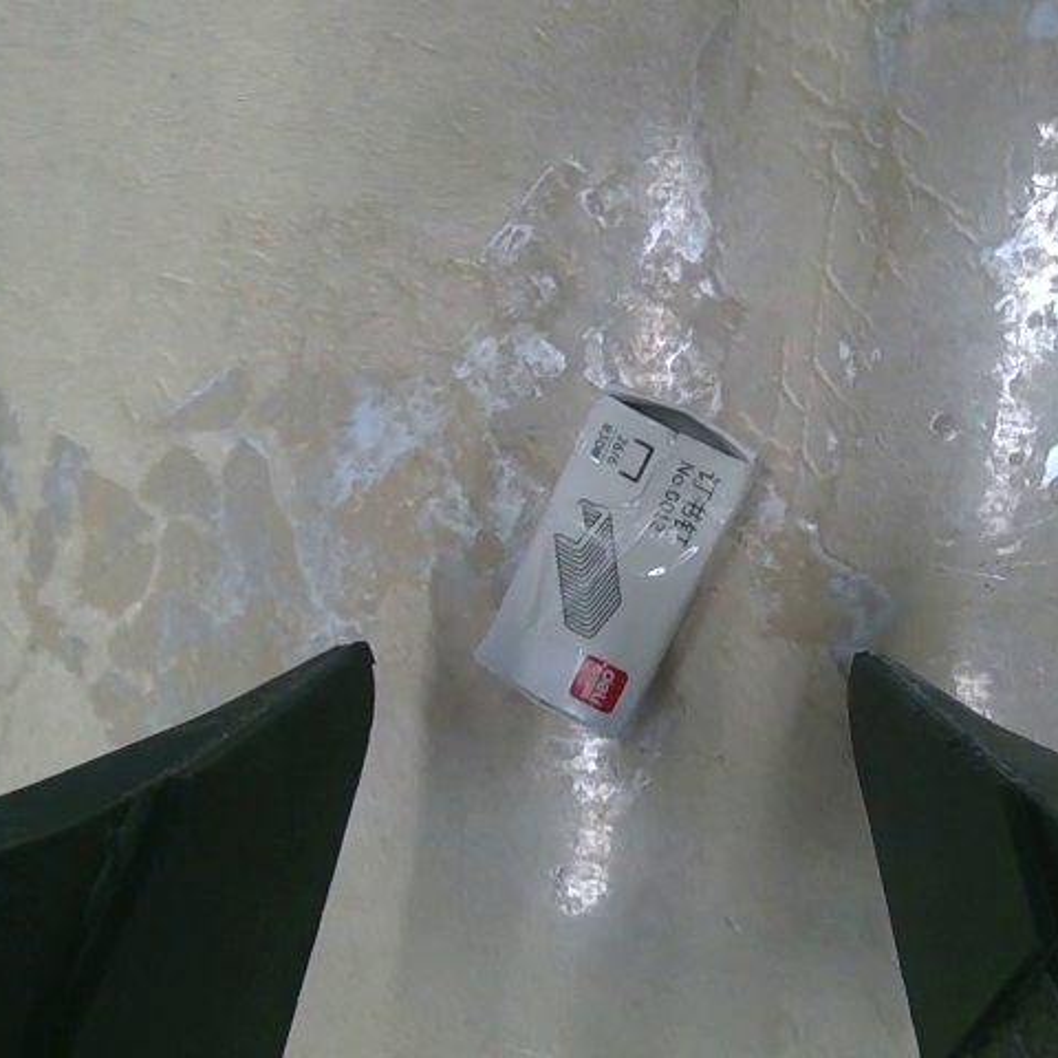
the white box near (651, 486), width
approx. 2.9 centimeters

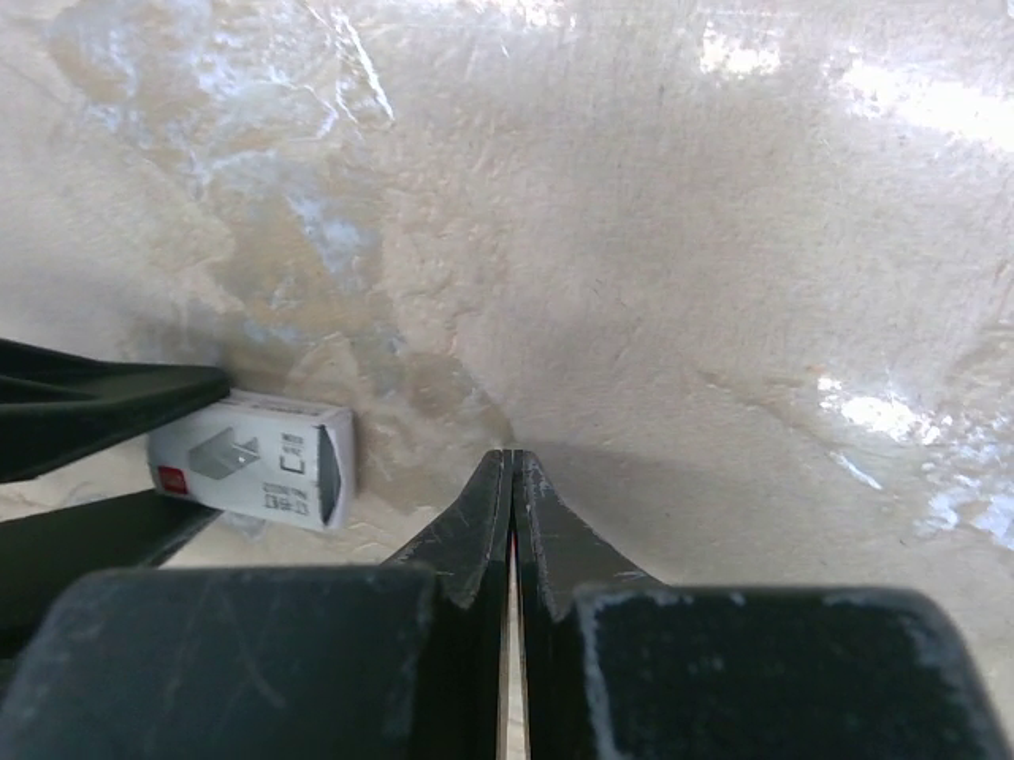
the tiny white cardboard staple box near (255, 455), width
approx. 3.3 centimeters

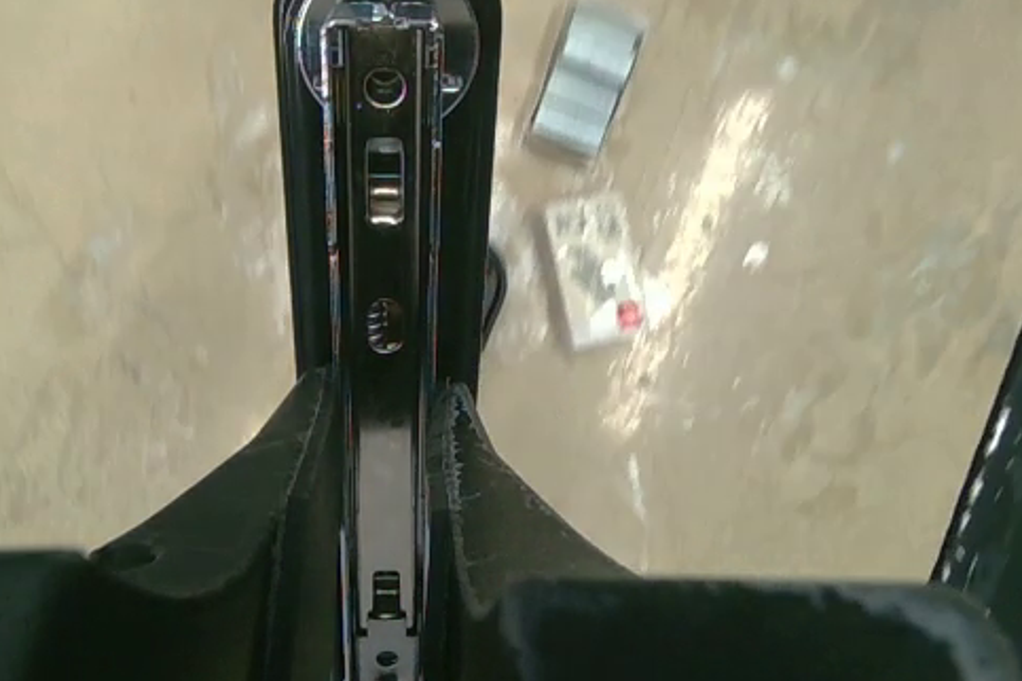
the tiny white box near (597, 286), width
approx. 3.1 centimeters

